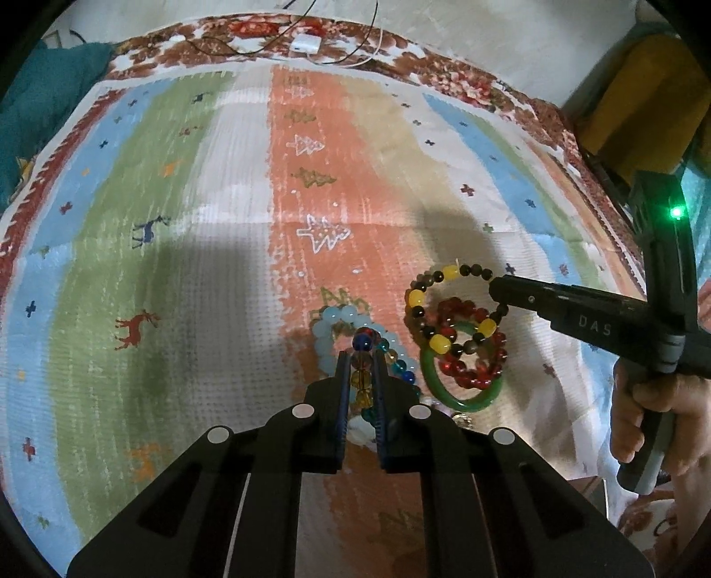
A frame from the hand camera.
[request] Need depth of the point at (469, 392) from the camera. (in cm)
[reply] Roughly 17.9 cm from the viewpoint.
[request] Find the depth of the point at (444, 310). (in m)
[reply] Looks like 0.200 m.
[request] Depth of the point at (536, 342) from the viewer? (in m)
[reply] That's 0.224 m.
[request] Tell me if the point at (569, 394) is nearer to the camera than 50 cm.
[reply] Yes.
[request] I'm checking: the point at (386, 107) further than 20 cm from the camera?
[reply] Yes.
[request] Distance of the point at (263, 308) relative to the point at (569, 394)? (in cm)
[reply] My estimate is 28.9 cm.
